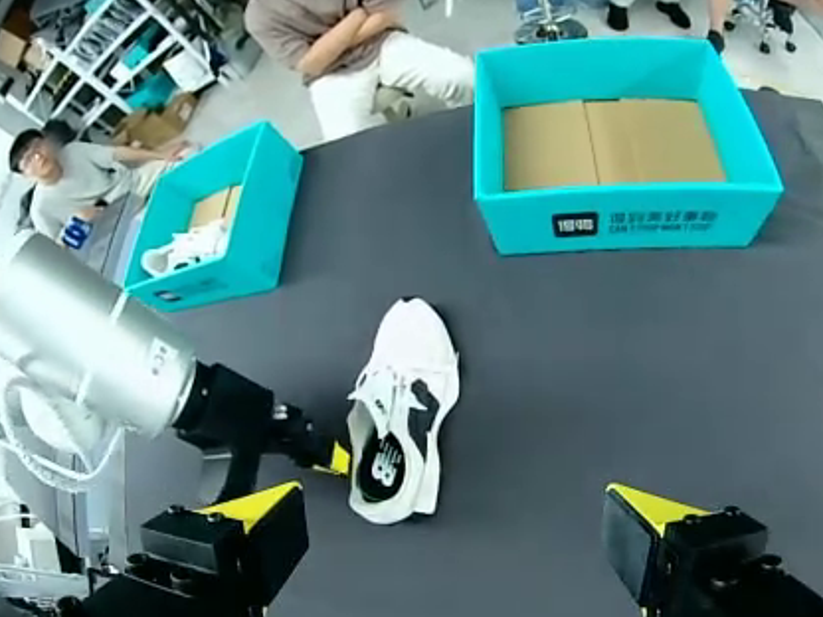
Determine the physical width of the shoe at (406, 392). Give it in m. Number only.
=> 0.122
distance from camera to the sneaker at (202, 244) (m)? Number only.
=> 0.664
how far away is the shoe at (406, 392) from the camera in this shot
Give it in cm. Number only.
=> 48.6
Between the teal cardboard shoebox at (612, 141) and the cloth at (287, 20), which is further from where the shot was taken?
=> cloth
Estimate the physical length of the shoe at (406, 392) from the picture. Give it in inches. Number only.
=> 10.9
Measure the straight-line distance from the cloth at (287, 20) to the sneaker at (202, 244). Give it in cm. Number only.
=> 82.8
